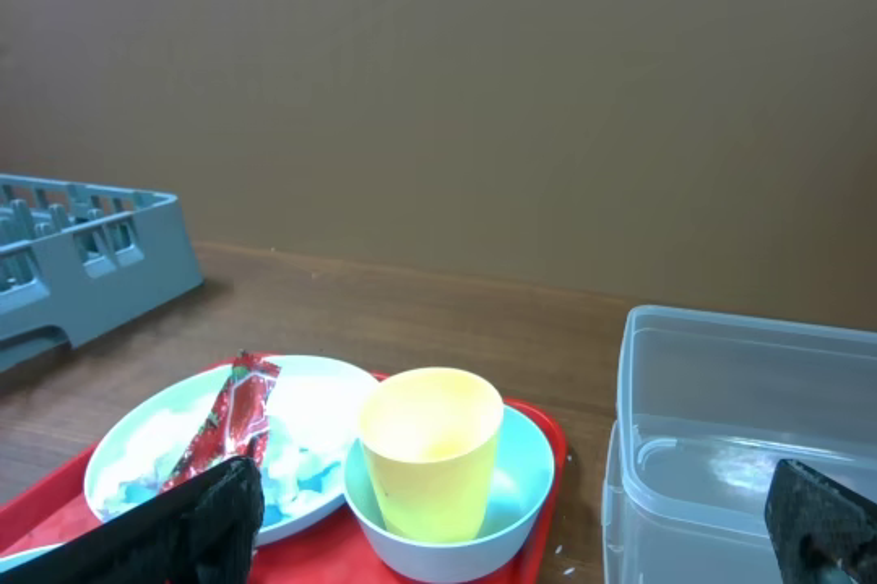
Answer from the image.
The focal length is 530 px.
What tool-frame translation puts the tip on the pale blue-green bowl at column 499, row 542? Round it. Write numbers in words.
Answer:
Left one centimetre; down sixteen centimetres; forward twelve centimetres.
